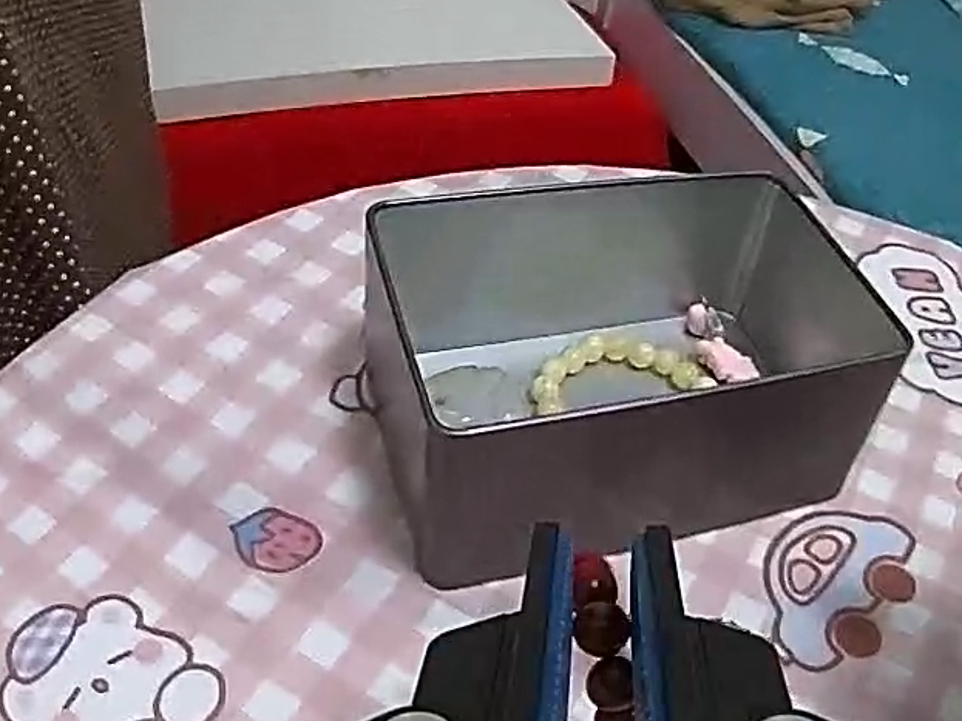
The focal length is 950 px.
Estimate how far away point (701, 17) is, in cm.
128.3
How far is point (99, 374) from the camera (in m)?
0.295
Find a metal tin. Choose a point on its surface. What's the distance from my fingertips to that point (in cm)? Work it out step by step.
Where the fingertips would meet: pixel (598, 561), depth ~ 13.1 cm
Metal tin: pixel (499, 278), depth ~ 31.4 cm
Ahead = object depth - fingertip depth = 31.4 - 13.1 = 18.3 cm
Right of the fingertips ~ -3.3 cm
Down from the fingertips ~ -4.7 cm
Straight-line distance = sqrt(ahead**2 + right**2 + down**2) = sqrt(18.3**2 + (-3.3)**2 + (-4.7)**2) = 19.2 cm
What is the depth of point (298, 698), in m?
0.227
